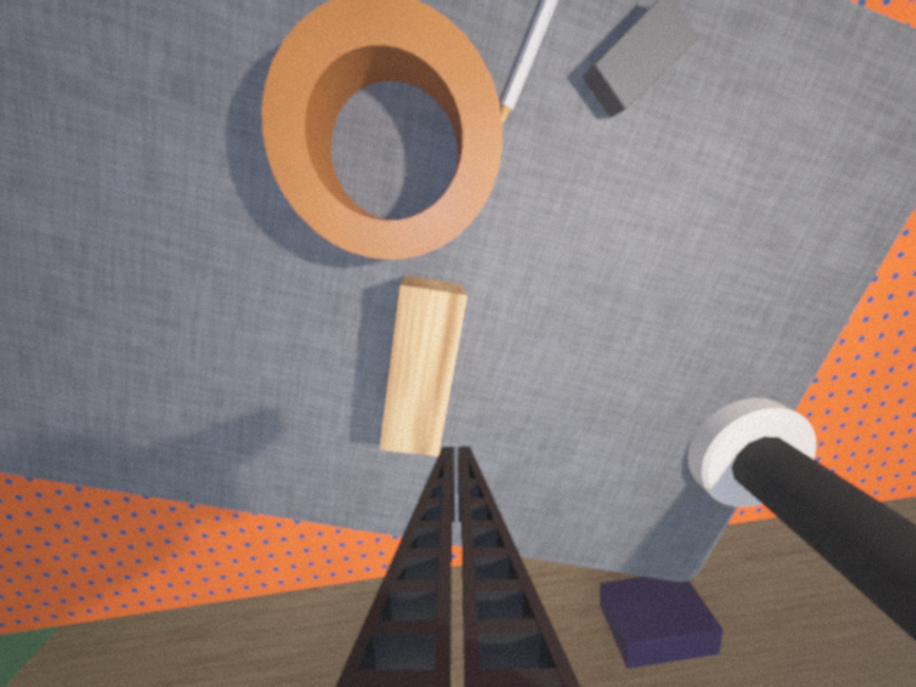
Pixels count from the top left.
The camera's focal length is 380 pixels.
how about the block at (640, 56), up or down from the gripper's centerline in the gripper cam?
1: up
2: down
1
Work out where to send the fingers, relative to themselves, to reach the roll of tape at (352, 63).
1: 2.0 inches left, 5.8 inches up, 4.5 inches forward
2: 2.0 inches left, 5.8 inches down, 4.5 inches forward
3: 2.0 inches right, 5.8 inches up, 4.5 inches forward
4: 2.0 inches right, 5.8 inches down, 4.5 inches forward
1
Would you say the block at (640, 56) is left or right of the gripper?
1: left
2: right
2
